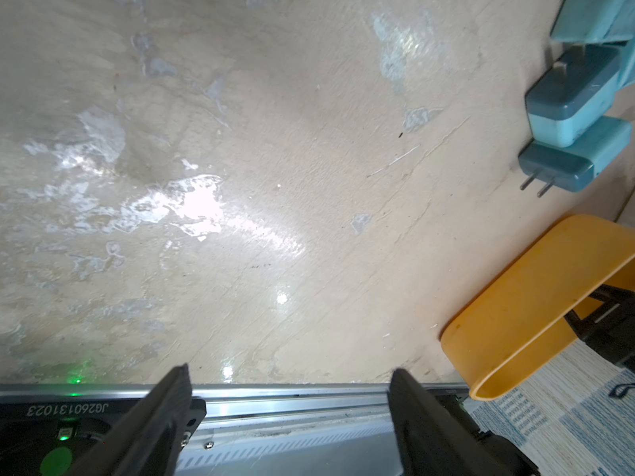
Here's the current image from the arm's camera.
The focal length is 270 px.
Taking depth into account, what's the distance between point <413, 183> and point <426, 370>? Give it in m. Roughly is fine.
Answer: It's about 0.32 m.
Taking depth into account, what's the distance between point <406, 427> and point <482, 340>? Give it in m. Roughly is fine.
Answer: It's about 0.29 m.
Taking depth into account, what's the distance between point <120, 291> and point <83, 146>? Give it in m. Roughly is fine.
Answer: It's about 0.08 m.
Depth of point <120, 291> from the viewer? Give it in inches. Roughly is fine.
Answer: 6 in from the camera.
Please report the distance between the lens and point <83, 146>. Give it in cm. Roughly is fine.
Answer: Roughly 10 cm.
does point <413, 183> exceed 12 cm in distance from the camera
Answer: Yes
